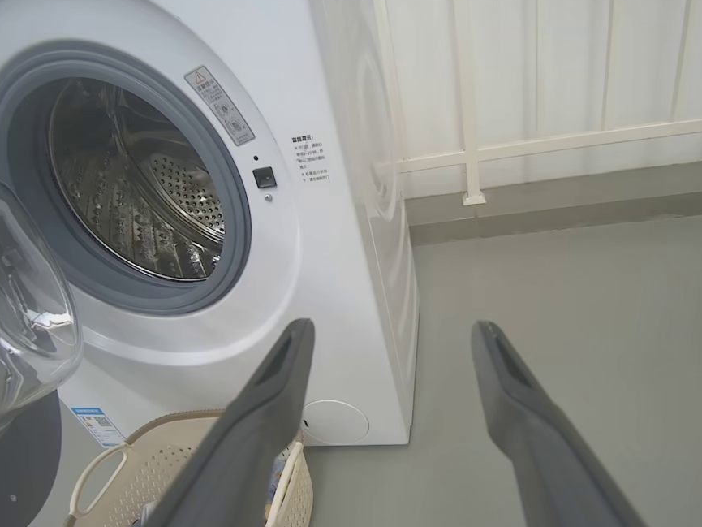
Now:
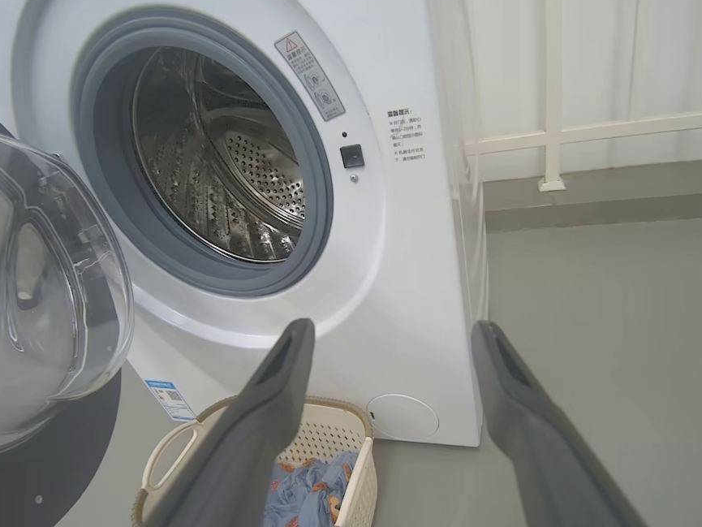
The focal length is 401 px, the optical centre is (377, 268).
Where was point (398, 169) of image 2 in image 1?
[306, 188]
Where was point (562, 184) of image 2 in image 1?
[483, 198]
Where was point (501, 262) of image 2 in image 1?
[431, 272]
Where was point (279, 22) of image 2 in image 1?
[187, 57]
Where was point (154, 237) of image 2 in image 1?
[75, 260]
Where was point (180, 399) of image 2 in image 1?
[109, 425]
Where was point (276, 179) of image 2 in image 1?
[204, 200]
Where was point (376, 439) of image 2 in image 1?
[310, 446]
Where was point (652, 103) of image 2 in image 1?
[558, 123]
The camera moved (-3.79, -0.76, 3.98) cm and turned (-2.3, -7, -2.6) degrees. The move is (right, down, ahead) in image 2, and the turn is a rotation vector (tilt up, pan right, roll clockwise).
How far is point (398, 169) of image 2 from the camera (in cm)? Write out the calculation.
Same point in image 1: (306, 188)
Lens distortion: small
Without the rotation = (306, 188) rotated by (2.3, 7, 2.6) degrees = (359, 170)
Shift in x = 359 - 398 = -39 px
Pixels from centre = 359 - 377 = -18 px
Depth = (focal length × move right - pixels from centre × move ahead) / shift = (401 × (-3.79) - (-18) × 3.98) / (-39) = (-1519.79 - (-71.64)) / (-39) = -1448.15 / (-39) = 37.1 cm
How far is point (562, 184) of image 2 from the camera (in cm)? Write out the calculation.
Same point in image 1: (483, 198)
Lens distortion: small
Without the rotation = (483, 198) rotated by (2.3, 7, 2.6) degrees = (542, 184)
Shift in x = 542 - 562 = -20 px
Pixels from centre = 542 - 377 = 165 px
Depth = (focal length × move right - pixels from centre × move ahead) / shift = (401 × (-3.79) - 165 × 3.98) / (-20) = (-1519.79 - 656.7) / (-20) = -2176.49 / (-20) = 108.8 cm
